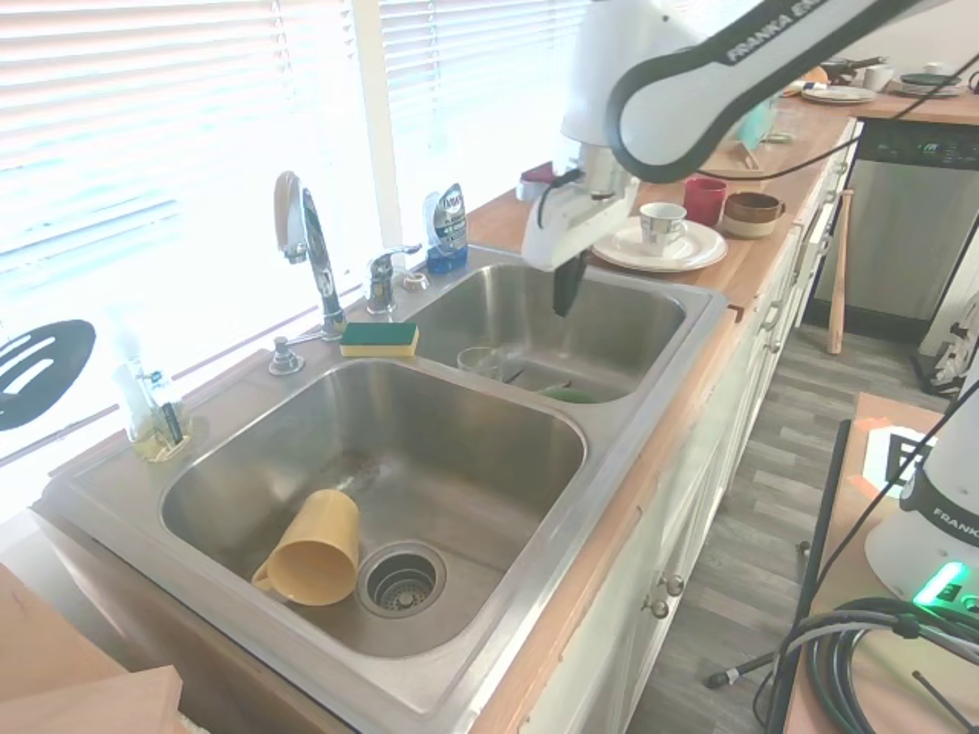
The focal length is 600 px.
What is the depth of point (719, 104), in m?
0.470
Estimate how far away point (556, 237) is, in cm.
62.6
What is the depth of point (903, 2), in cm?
40.9
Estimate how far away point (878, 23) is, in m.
0.422
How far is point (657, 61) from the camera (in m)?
0.483
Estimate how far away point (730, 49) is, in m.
0.452
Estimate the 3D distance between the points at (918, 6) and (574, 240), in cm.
33.9
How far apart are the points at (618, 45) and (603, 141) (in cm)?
8.6
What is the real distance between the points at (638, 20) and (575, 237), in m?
0.213
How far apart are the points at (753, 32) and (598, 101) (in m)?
0.167
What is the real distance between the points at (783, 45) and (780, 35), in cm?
0.7
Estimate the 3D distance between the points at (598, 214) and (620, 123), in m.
0.191
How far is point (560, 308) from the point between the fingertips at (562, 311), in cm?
1.3
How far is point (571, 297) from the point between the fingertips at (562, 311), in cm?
2.9
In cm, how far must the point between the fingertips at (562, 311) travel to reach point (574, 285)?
4.5
